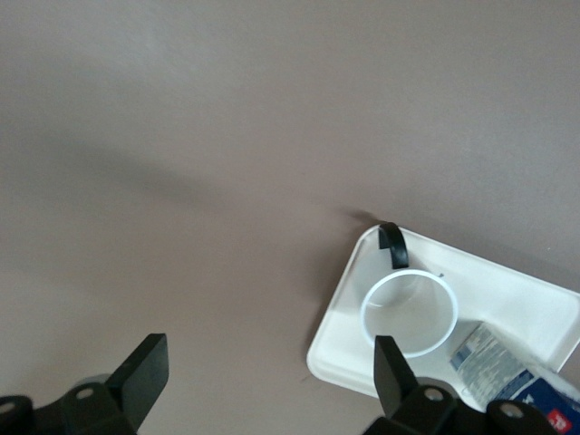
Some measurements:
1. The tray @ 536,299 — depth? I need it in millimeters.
Approximately 420 millimeters.
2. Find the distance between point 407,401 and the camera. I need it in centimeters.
It's roughly 10.3 centimeters from the lens.
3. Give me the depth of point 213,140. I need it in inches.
Roughly 15.0 inches.
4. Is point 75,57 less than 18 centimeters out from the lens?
no
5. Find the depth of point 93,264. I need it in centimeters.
42.1 centimeters or so.
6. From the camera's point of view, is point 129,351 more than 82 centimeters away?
no
